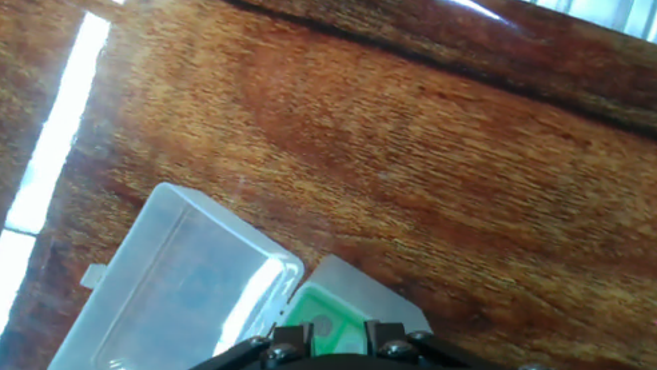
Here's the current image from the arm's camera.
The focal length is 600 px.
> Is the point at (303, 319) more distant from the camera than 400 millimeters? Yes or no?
no
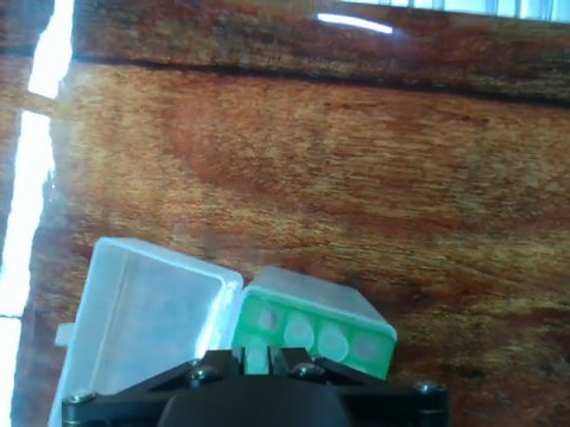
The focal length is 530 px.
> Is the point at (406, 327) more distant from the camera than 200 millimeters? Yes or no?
yes
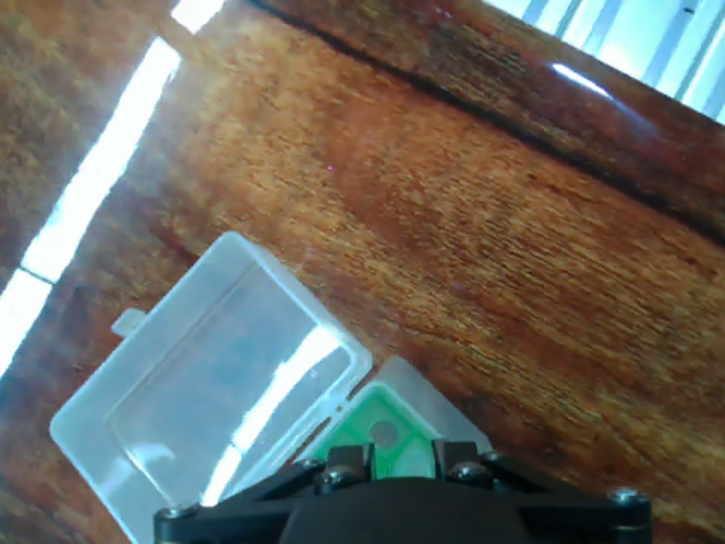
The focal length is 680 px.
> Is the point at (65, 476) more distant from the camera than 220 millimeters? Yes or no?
yes
